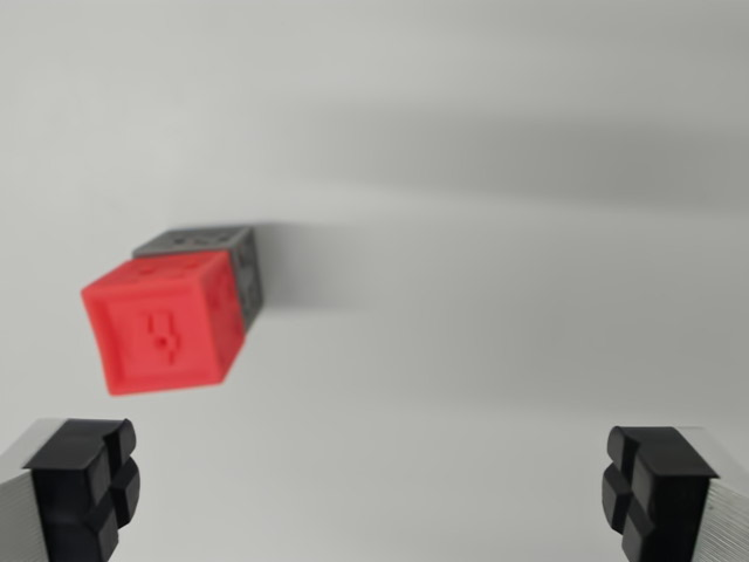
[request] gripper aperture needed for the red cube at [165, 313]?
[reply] About 2.8 inches.
